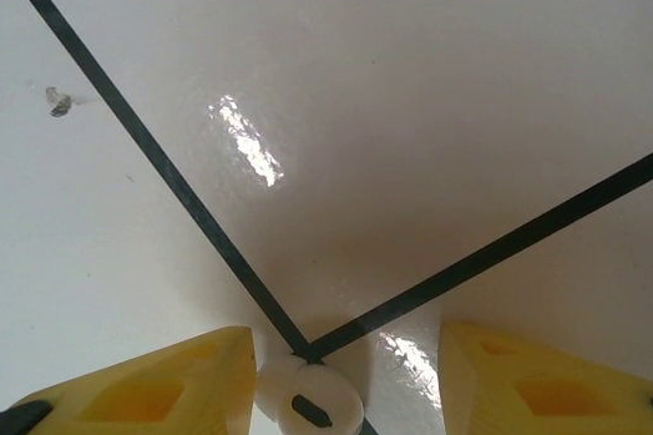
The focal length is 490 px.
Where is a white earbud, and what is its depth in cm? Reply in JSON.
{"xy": [309, 408], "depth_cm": 9.4}
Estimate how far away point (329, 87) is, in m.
0.086
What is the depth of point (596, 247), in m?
0.082
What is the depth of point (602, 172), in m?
0.079
